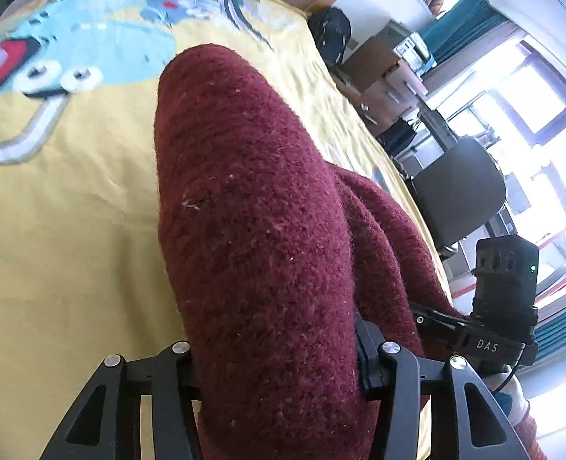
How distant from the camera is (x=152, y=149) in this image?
204mm

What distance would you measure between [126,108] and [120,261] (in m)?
0.181

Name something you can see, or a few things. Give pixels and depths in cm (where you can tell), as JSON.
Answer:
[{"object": "dark office chair", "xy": [460, 193], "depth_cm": 92.0}, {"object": "dark maroon fuzzy knitted garment", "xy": [267, 248], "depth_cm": 5.9}, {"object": "yellow printed bedspread", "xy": [59, 248]}]

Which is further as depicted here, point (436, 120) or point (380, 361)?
point (436, 120)

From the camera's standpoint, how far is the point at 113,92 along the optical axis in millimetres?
202

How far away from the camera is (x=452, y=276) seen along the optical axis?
4.546 ft

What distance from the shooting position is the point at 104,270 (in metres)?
0.137

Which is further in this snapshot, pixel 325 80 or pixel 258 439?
pixel 325 80

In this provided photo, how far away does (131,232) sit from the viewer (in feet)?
0.529

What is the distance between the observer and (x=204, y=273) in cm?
6.0

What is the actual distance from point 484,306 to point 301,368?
0.246 metres

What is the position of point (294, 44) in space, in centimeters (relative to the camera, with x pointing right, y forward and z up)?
(4.9, 79.4, 78.0)

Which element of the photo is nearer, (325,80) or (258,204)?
(258,204)

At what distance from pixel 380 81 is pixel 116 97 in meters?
1.663

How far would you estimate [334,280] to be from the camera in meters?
0.065

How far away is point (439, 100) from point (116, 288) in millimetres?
2312

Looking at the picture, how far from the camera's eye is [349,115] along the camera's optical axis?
68.2 cm

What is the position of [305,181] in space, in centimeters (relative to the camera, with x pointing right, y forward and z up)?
(0.7, 7.2, 1.5)
